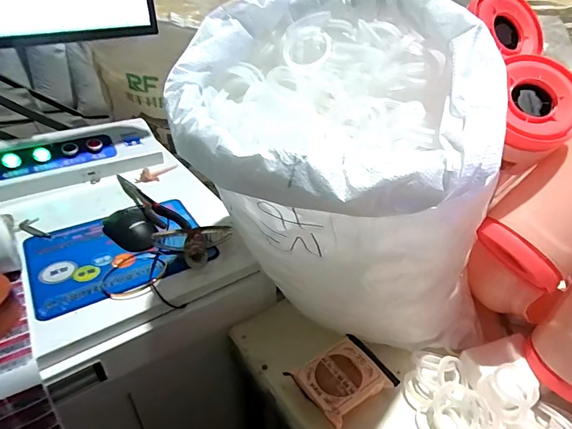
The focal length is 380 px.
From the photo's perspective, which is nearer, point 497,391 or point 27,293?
point 497,391

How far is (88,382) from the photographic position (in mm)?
523

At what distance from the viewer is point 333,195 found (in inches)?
12.24

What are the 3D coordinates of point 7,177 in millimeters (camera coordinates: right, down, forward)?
(-519, -69, 763)

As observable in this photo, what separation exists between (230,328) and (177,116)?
384 mm

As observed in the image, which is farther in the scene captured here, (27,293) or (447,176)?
(27,293)

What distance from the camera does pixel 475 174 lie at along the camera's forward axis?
31.0cm

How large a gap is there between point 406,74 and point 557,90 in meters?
0.215

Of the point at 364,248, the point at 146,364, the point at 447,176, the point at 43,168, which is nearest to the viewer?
the point at 447,176

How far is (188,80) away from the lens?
430 mm

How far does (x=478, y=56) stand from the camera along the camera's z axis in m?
0.380

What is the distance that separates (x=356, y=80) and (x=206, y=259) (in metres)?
0.348

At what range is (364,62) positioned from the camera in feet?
1.571

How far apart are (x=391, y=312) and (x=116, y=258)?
42.6 centimetres

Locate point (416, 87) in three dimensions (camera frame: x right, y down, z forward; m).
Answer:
(0.152, -0.147, 0.437)

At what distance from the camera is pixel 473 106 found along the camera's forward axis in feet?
1.168

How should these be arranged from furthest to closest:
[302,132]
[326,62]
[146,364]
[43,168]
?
1. [43,168]
2. [146,364]
3. [326,62]
4. [302,132]

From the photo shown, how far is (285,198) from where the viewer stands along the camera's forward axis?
0.338 m

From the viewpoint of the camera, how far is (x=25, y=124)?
1.768m

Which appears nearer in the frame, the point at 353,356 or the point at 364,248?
the point at 364,248

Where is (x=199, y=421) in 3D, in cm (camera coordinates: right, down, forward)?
(-16.5, 39.9, 74.0)

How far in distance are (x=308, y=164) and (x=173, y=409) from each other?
1.860 feet

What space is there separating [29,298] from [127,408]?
0.722 ft
